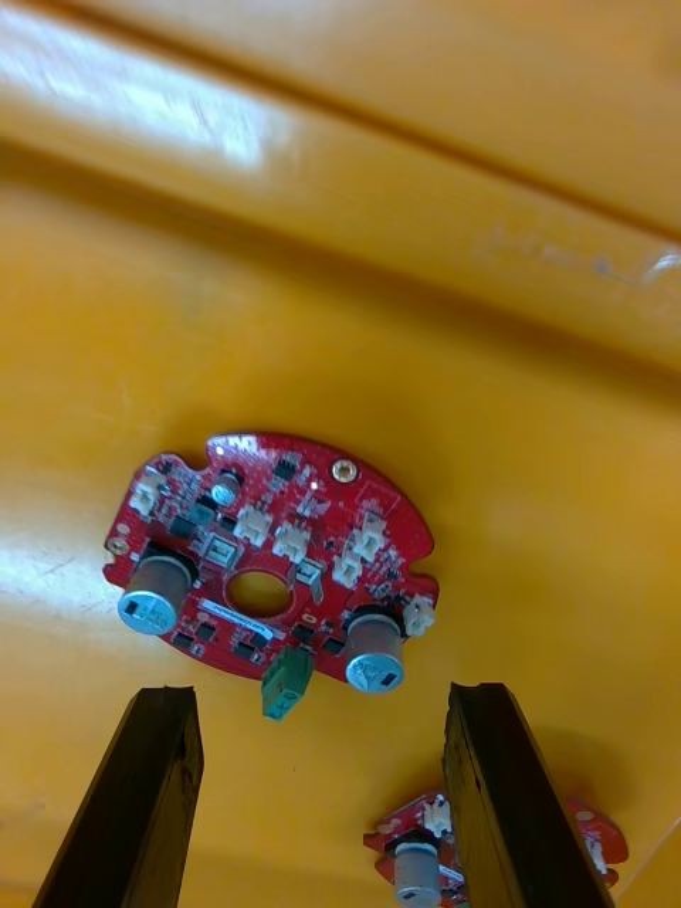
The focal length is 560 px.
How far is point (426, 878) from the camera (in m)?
0.192
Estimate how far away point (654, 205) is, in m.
0.133
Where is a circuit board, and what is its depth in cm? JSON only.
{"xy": [336, 536], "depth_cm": 15.1}
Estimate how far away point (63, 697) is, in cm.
18.6
